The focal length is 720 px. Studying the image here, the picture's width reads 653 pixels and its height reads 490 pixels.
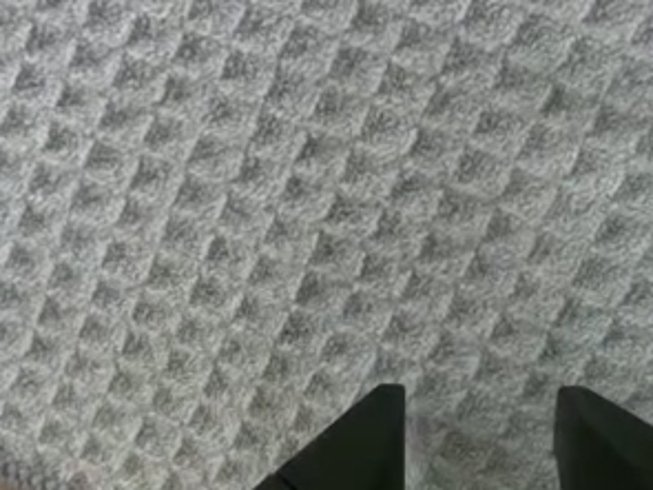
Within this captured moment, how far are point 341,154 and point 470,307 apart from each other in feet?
0.088

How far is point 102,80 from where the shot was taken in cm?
10.3

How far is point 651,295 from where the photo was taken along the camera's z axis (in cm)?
8.9

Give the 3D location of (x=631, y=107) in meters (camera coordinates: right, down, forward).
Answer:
(0.041, -0.018, 0.092)

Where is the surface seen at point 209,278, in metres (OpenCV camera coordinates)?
(-0.016, 0.005, 0.101)

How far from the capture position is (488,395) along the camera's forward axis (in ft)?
0.315

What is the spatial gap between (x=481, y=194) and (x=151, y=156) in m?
0.045

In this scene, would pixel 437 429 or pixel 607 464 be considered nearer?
pixel 607 464

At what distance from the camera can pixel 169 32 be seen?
0.100 metres

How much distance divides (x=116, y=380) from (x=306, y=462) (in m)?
0.042

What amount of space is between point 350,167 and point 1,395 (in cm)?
6.2

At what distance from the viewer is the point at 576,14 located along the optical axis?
0.306 ft

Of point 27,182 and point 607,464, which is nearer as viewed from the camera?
point 607,464

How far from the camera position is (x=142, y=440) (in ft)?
0.350

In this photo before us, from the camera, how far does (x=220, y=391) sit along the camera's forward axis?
0.103 metres

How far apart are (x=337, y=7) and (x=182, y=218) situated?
0.035 metres

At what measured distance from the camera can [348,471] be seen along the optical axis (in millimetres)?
73

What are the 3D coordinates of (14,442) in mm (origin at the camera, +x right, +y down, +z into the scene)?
(-46, 29, 111)

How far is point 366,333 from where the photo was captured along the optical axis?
9.8 cm

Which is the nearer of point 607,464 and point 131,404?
point 607,464

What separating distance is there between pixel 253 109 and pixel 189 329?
3.1 cm
